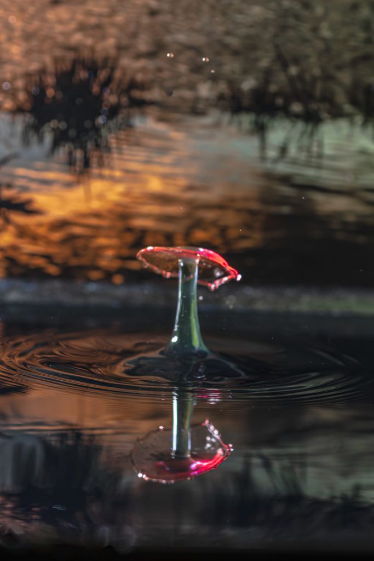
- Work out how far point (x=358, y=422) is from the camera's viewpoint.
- roughly 27.7 centimeters
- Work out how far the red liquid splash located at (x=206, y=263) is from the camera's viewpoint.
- roughly 31.8 centimeters
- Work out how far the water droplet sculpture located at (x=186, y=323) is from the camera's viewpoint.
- roughly 32.3 centimeters
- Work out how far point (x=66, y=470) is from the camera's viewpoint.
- roughly 24.1 centimeters
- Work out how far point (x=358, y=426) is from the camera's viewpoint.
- roughly 27.4 centimeters
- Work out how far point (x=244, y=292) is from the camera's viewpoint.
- roughly 46.7 centimeters
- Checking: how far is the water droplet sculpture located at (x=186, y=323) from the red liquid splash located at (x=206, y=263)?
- roughly 1.9 centimeters
